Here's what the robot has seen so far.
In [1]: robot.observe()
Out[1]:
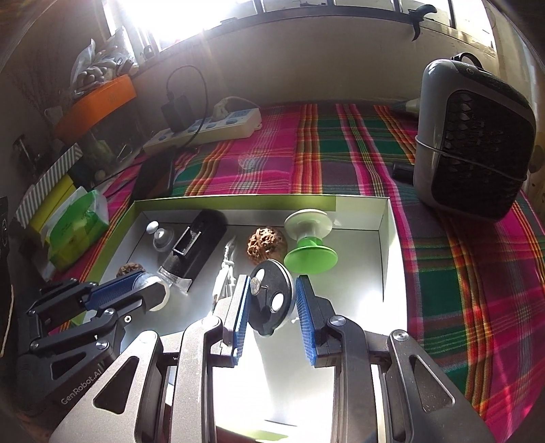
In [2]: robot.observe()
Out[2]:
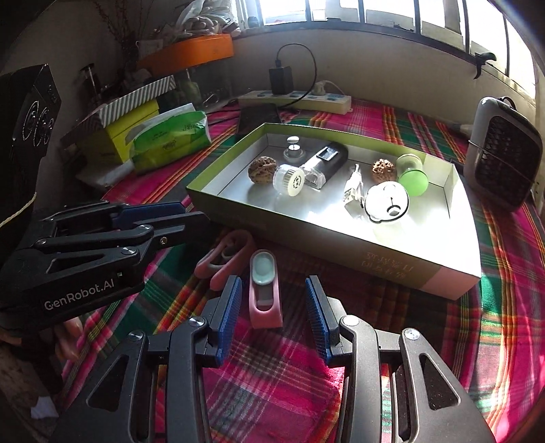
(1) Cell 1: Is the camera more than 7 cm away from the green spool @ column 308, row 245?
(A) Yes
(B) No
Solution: A
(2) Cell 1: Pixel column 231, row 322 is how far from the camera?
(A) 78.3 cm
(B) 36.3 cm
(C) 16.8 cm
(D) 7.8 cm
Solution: D
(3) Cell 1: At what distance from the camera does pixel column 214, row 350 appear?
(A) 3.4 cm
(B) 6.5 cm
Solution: B
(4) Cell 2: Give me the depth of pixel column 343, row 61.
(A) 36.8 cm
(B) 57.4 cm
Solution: A
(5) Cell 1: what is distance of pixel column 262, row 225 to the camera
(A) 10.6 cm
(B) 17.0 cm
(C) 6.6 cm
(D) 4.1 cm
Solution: B
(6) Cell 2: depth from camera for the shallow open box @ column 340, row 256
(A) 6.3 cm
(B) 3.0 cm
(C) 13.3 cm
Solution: C
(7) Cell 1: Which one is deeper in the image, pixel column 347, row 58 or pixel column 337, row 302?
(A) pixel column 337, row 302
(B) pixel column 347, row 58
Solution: B
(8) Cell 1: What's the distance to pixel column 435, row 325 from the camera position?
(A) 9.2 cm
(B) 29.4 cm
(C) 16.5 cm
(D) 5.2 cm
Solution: A
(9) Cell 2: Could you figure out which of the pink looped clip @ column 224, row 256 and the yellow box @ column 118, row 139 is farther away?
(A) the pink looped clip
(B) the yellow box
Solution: B
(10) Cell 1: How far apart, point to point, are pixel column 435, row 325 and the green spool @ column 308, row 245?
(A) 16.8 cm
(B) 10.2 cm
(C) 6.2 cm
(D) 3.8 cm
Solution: B
